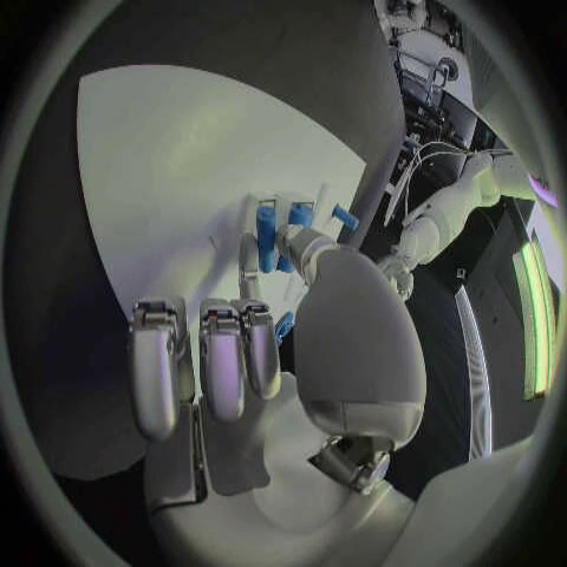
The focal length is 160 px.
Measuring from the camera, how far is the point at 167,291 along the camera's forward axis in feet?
0.353

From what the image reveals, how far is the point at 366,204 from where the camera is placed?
453 millimetres

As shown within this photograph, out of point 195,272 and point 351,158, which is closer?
point 195,272

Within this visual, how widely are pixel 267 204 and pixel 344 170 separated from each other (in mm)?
176

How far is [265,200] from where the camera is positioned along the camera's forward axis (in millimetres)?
127

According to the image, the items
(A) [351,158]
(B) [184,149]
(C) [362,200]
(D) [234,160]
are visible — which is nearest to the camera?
(B) [184,149]

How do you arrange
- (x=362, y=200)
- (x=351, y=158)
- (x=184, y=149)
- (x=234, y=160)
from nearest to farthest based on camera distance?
(x=184, y=149), (x=234, y=160), (x=351, y=158), (x=362, y=200)

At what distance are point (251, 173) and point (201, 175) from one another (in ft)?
0.137

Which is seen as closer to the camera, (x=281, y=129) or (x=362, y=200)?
(x=281, y=129)

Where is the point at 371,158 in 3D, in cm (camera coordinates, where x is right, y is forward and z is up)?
(21.0, 29.0, 22.9)

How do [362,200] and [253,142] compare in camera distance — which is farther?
[362,200]

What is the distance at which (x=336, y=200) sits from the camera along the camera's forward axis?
0.827 feet

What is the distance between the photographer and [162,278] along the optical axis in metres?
0.100

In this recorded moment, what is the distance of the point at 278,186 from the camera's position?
144 mm

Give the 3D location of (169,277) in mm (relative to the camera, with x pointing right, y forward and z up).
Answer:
(-84, 104, 4)

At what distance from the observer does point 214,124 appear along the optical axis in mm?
76

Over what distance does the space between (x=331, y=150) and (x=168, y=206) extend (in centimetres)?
19.2

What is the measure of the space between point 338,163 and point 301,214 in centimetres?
12.1

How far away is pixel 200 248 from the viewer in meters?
0.115

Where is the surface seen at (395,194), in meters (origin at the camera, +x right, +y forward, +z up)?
(1.152, 1.265, 0.714)

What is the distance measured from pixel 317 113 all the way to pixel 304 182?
64 mm

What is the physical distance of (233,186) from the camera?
11.0 cm

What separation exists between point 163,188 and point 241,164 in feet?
0.189
